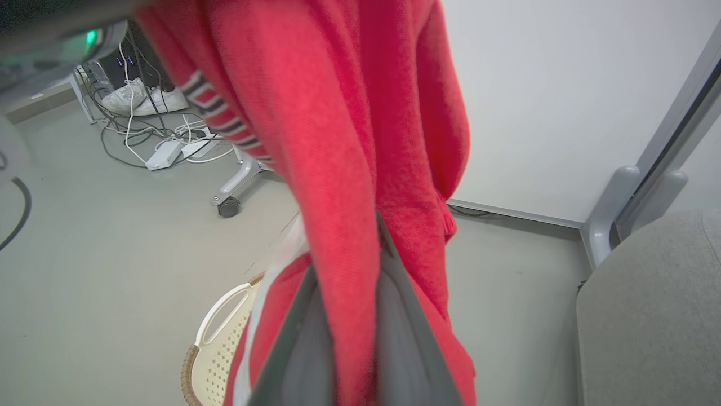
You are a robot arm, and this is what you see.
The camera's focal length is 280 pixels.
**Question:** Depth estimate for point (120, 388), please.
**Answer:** Close to 484 mm.

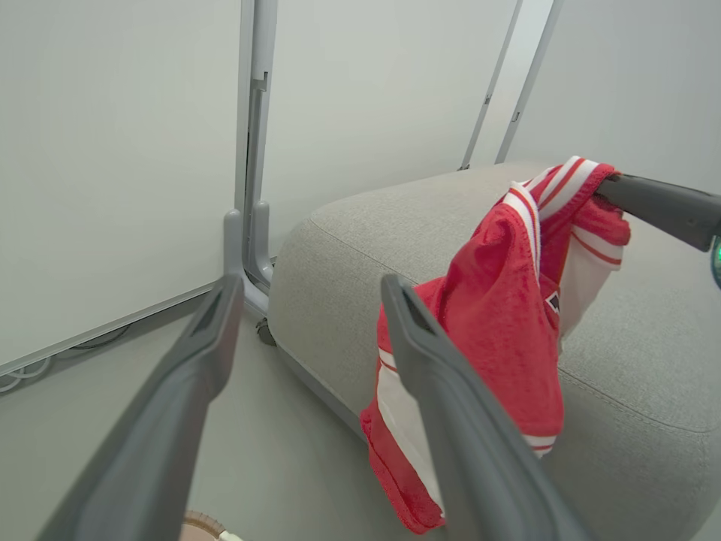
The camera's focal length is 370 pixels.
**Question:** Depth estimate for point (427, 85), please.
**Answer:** Close to 1063 mm.

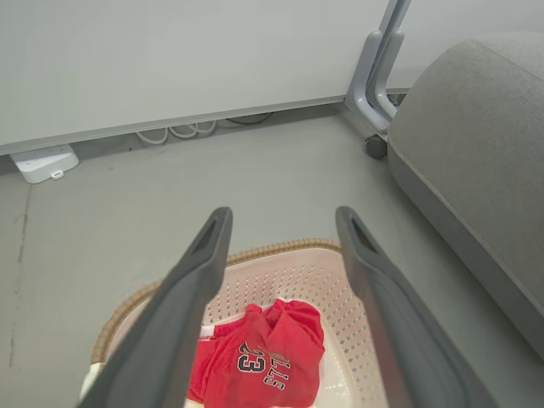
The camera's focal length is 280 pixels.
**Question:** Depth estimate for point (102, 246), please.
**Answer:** Close to 466 mm.

